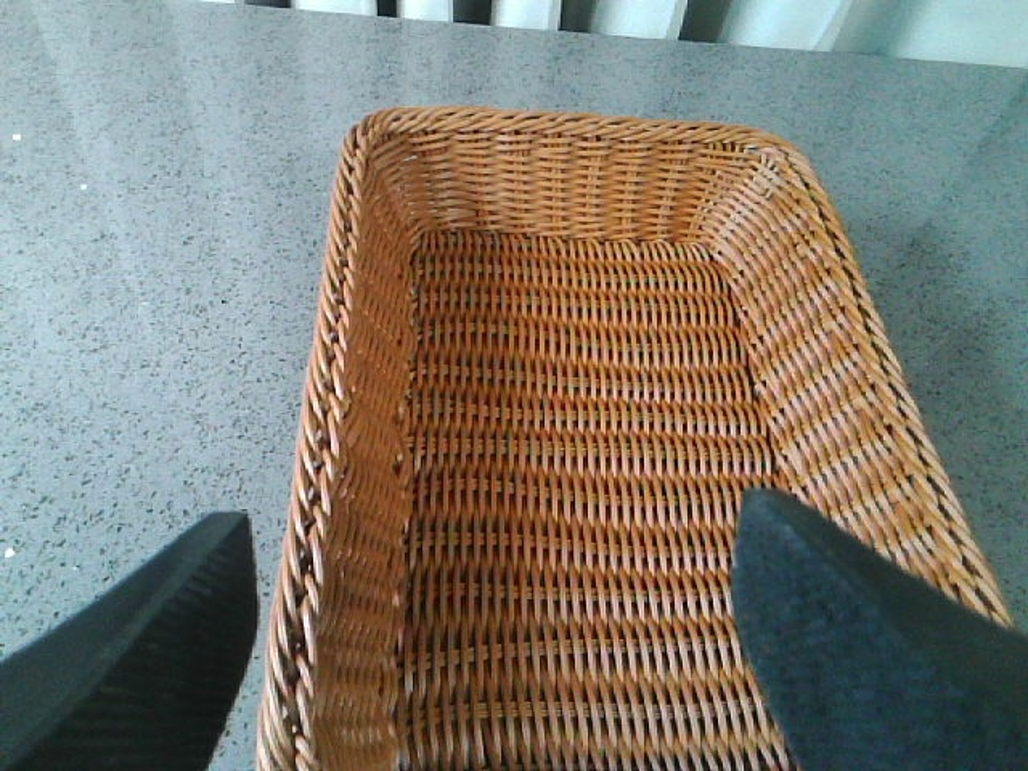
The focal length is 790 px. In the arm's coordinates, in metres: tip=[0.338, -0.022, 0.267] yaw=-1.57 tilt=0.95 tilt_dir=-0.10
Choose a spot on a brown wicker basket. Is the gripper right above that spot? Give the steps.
Brown wicker basket: pixel (598, 325)
Spot straight below the gripper: (416, 752)
Gap right in the picture ≈ 0.076 m
Gap up in the picture ≈ 0.196 m
Picture right, in the arm's axes = (cos(yaw), sin(yaw)) = (cos(-1.57), sin(-1.57)) = (0.001, -1.000)
Picture up, in the arm's axes = (-sin(yaw), cos(yaw)) = (1.000, 0.001)
Move = gap right * picture right + gap up * picture up = 0.076 * (0.001, -1.000) + 0.196 * (1.000, 0.001) = (0.196, -0.076) m
New position = tip + move = (0.338, -0.022) + (0.196, -0.076) = (0.534, -0.098) m
Length of the move = sqrt(0.196^2 + (-0.076)^2) = 0.210 m
Lined up (within 0.02 m)? 0.210 >= 0.02, so no
